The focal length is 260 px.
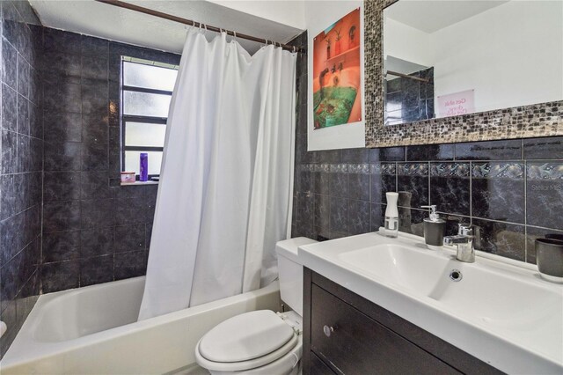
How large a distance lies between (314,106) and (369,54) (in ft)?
1.67

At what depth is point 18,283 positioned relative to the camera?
4.37ft

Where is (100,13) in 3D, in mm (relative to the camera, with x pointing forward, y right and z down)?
(1593, -1120, -1077)

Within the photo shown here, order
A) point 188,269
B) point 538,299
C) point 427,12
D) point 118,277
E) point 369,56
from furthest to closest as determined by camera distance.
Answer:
point 118,277 → point 188,269 → point 369,56 → point 427,12 → point 538,299

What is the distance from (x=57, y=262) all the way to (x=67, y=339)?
51 cm

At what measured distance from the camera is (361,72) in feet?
4.51

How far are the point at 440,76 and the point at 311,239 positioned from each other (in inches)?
45.0

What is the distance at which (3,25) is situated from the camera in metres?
1.14

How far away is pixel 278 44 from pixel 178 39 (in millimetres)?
756

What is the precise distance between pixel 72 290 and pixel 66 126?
1148 millimetres

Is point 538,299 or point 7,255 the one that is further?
point 7,255

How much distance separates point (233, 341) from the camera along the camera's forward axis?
1199mm

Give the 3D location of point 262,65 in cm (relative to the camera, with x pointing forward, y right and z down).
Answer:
(180, -13, -85)

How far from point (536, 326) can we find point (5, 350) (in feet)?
6.56

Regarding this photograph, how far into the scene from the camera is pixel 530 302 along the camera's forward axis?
2.21 ft

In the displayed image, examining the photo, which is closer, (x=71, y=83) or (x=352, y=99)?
(x=352, y=99)

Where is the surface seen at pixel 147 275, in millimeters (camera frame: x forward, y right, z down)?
(1514, -790, 521)

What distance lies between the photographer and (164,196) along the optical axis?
1.51 meters

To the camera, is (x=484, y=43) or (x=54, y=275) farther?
(x=54, y=275)

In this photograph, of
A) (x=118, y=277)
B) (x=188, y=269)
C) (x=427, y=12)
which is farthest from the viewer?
(x=118, y=277)

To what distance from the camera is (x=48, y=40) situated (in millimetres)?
1753

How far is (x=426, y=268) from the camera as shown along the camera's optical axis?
928 mm

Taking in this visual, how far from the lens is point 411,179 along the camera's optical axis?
1150 millimetres
